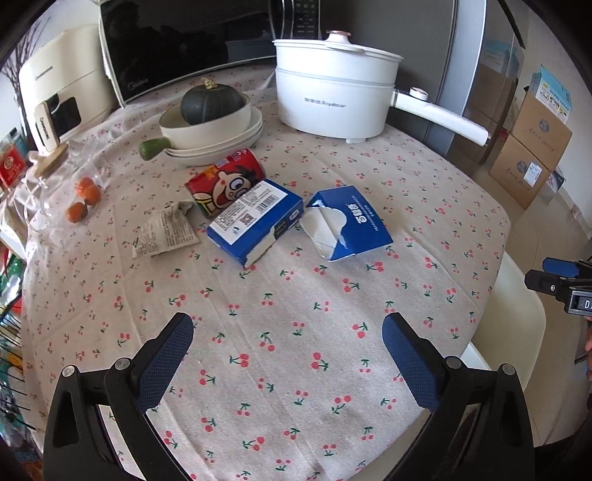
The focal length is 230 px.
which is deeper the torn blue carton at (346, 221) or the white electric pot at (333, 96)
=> the white electric pot
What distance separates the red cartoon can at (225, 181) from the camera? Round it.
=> 23 centimeters
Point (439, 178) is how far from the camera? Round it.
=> 31 centimeters
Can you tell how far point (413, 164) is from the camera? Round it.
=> 33 centimeters
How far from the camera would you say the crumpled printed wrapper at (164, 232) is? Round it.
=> 22 centimeters
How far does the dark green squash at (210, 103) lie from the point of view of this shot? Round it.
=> 27 centimeters
